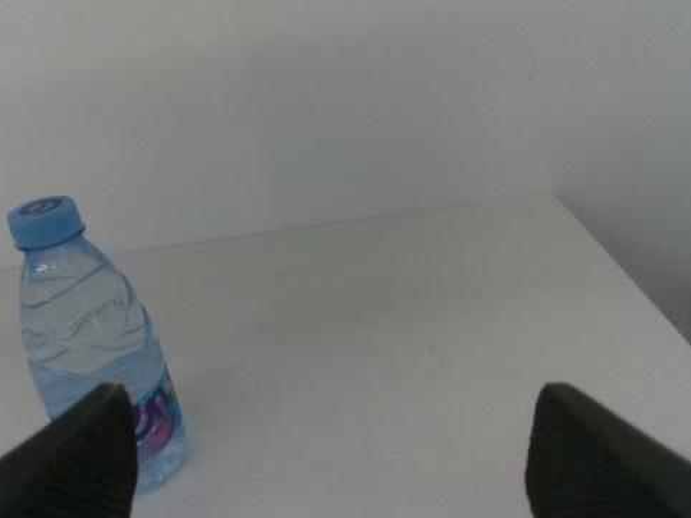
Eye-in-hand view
The bottle has a depth from the camera of 12.5 inches.
To be in line with the bottle, the fingertips should slide 4.2 inches left.
